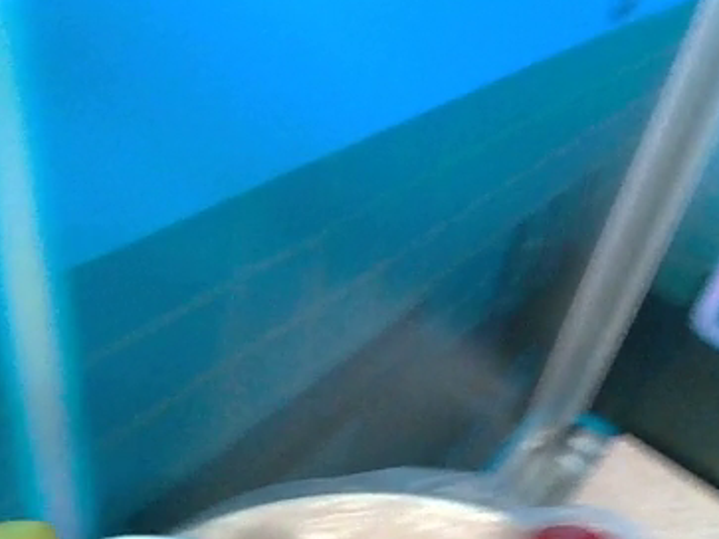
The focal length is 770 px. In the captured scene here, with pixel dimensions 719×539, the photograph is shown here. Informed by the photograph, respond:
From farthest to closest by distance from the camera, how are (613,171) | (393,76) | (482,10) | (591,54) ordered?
(613,171)
(591,54)
(482,10)
(393,76)

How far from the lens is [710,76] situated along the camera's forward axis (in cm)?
53.1

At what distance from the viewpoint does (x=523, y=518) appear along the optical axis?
0.874 ft

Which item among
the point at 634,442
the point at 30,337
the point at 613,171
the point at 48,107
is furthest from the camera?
the point at 634,442

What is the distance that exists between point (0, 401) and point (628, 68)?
381 mm

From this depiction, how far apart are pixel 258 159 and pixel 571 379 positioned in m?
0.567

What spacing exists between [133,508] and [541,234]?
30.2 centimetres

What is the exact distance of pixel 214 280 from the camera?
23.0 centimetres

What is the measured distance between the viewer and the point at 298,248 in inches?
10.16

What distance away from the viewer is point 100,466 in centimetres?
23.2

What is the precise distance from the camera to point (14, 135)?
0.507 ft

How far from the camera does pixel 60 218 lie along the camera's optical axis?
0.174 meters

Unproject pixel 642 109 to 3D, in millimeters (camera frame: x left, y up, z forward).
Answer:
(-193, 109, 510)

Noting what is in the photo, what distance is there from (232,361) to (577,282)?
41.9 cm

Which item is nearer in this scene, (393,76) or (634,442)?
(393,76)

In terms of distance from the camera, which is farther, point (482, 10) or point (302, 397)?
point (302, 397)

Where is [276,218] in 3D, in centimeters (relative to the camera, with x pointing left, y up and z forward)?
(2.5, 1.5, 23.9)

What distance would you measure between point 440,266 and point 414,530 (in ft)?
0.435

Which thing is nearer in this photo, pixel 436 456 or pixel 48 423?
pixel 48 423

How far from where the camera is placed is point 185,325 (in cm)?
23.0

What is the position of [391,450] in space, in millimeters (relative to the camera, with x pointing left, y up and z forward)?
(-19, -105, 445)

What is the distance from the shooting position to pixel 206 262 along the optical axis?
223mm

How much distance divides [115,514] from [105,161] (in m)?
0.128
